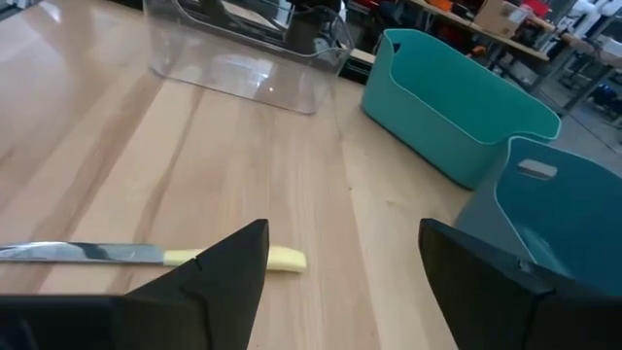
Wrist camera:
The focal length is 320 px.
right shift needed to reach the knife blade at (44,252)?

no

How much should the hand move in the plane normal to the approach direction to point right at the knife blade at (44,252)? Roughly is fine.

left by 18 centimeters, down by 6 centimeters

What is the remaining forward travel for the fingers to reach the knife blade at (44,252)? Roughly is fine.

roughly 8 centimeters

